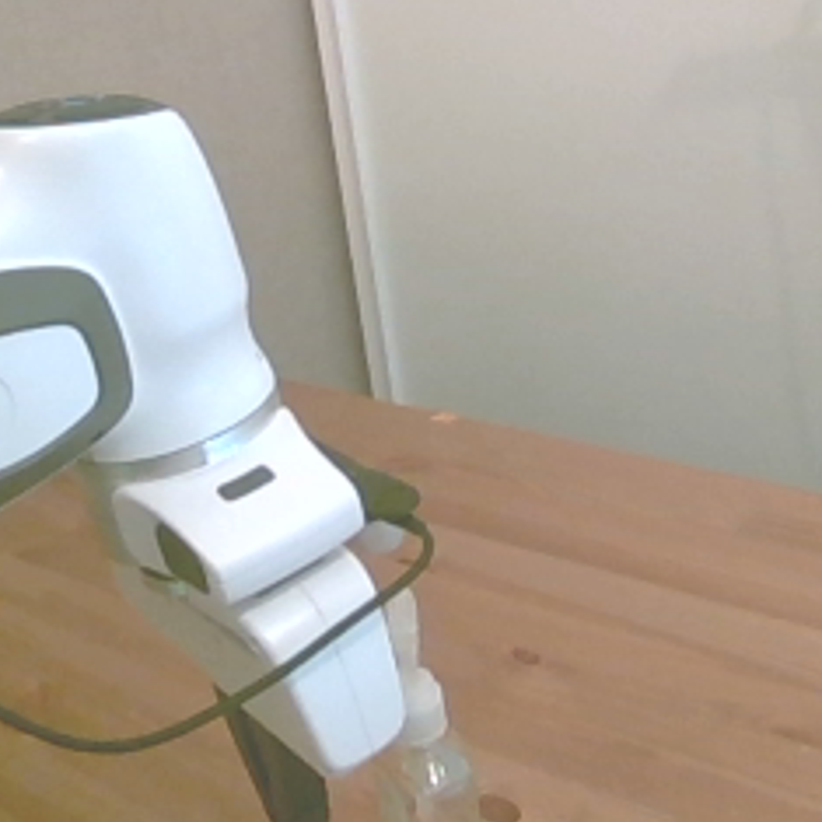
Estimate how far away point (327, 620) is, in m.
0.496
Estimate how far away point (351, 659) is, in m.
0.499
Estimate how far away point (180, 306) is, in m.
0.503
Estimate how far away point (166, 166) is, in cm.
49.9
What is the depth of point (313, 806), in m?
0.601
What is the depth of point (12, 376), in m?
0.455
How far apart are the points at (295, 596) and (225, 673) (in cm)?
9.1
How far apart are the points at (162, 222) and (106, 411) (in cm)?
7.0
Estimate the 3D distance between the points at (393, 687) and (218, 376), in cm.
13.3
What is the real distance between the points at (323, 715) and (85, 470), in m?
0.130
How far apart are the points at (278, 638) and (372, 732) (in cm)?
5.5
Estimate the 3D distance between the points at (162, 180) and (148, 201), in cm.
1.0
